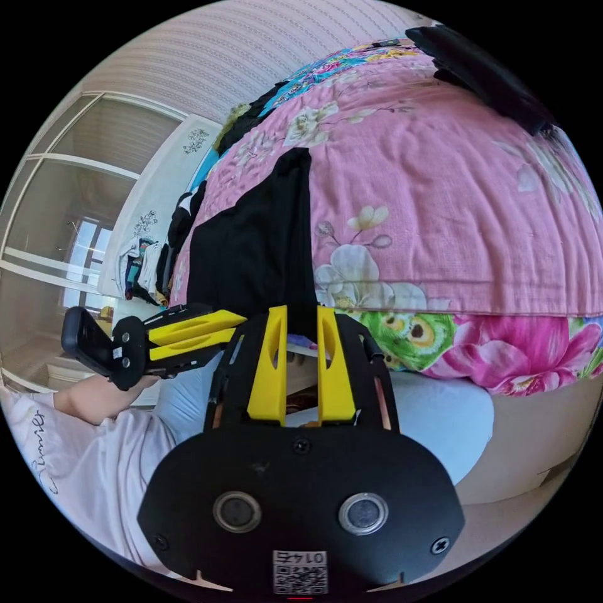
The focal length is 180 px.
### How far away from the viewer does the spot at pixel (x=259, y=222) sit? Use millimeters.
282 millimeters

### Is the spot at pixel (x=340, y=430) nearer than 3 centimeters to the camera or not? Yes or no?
no

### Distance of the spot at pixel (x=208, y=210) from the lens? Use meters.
0.583 meters

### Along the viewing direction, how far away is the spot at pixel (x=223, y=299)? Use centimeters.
34.1 centimeters

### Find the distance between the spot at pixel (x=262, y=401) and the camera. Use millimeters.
63 millimeters

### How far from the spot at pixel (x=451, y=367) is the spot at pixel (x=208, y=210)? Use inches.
31.7 inches

